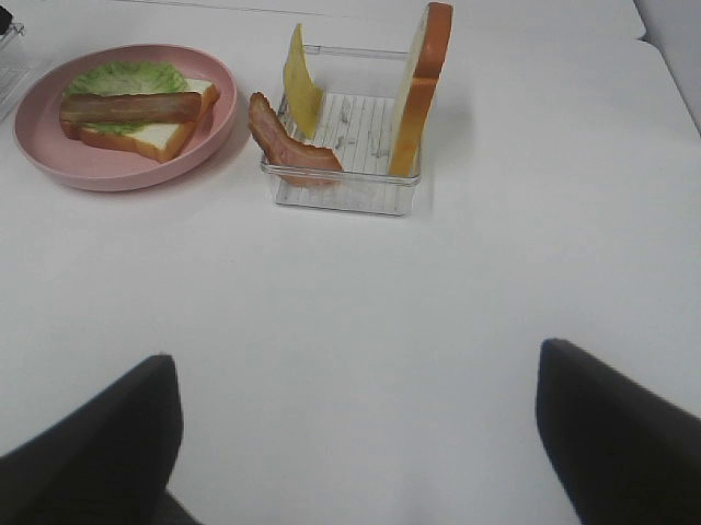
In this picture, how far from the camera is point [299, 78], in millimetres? 530mm
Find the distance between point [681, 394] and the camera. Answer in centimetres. 37.5cm
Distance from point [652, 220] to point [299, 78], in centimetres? 34.4cm
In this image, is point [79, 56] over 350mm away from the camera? yes
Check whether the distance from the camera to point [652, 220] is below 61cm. yes
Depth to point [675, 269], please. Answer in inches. 17.5in
